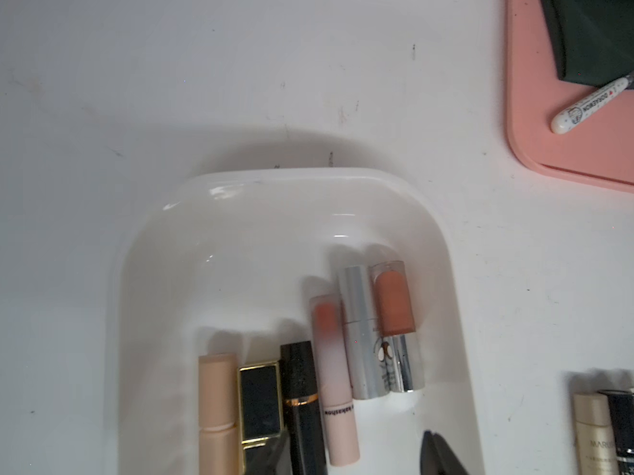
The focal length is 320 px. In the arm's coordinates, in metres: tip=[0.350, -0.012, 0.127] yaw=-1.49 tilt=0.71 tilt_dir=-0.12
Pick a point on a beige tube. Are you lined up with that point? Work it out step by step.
Beige tube: at (218, 405)
Where the gripper would land if lowered vertically: (328, 397)
Error right in the picture ≈ -0.059 m
Error up in the picture ≈ -0.002 m
Picture right, in the arm's axes = (cos(yaw), sin(yaw)) = (cos(-1.49), sin(-1.49)) = (0.081, -0.997)
Picture up, in the arm's axes = (-sin(yaw), cos(yaw)) = (0.997, 0.081)
Move = error right * picture right + error up * picture up = -0.059 * (0.081, -0.997) + (-0.002) * (0.997, 0.081) = (-0.007, 0.059) m
Target = tip + move = (0.350, -0.012) + (-0.007, 0.059) = (0.343, 0.047) m
Length of the move = sqrt((-0.007)^2 + 0.059^2) = 0.059 m
Lined up (within 0.02 m)? 0.059 >= 0.02, so no
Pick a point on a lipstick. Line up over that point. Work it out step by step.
Lipstick: at (298, 369)
Where the gripper would land if lowered vertically: (328, 397)
Error right in the picture ≈ -0.017 m
Error up in the picture ≈ 0.015 m
Picture right, in the arm's axes = (cos(yaw), sin(yaw)) = (cos(-1.49), sin(-1.49)) = (0.081, -0.997)
Picture up, in the arm's axes = (-sin(yaw), cos(yaw)) = (0.997, 0.081)
Move = error right * picture right + error up * picture up = -0.017 * (0.081, -0.997) + 0.015 * (0.997, 0.081) = (0.014, 0.018) m
Target = tip + move = (0.350, -0.012) + (0.014, 0.018) = (0.364, 0.006) m
Length of the move = sqrt(0.014^2 + 0.018^2) = 0.023 m
Lined up to begin with (within 0.02 m)? 0.023 >= 0.02, so no
